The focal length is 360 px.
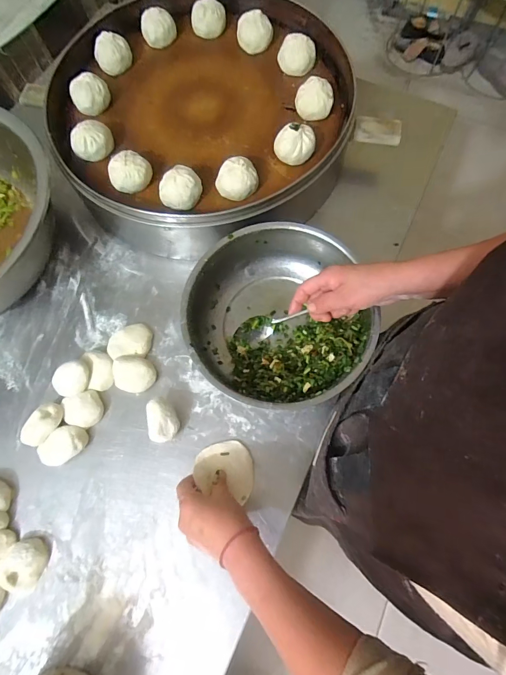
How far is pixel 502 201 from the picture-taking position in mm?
1494

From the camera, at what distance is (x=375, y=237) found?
0.599 meters

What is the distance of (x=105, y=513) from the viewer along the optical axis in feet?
1.584

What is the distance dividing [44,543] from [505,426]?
54.5 centimetres

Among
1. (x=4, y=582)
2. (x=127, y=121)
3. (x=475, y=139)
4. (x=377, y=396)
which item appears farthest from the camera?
(x=475, y=139)

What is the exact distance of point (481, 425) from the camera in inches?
7.40

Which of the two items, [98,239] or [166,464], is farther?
[98,239]

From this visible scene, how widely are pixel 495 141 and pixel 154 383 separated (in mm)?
1825

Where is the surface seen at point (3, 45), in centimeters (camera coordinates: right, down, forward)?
(-98.1, -114.8, 142.9)

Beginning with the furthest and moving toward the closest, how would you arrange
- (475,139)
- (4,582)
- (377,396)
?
(475,139) > (4,582) > (377,396)

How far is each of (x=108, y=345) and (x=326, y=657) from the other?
0.442 m

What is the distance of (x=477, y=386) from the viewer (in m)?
0.201

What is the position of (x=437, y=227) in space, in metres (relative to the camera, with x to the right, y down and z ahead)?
(0.732, -0.436, 1.443)

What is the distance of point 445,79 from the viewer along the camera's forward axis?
1.654m

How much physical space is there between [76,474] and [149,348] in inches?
7.82

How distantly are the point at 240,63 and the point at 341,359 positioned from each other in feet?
1.782

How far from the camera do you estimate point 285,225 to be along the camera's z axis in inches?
20.28

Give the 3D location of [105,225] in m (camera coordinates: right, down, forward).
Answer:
(-0.252, -0.190, 0.618)

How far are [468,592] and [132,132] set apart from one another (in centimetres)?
68.2

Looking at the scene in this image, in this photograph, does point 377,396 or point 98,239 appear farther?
point 98,239

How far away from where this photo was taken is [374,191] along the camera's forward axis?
641 millimetres

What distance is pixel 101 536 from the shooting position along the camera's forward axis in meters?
0.475

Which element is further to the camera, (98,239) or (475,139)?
(475,139)
